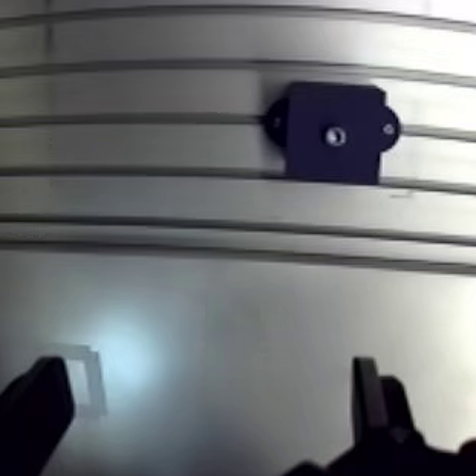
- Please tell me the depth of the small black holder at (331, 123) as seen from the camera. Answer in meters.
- ~0.435 m
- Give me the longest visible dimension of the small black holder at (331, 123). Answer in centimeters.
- ~11.7 cm
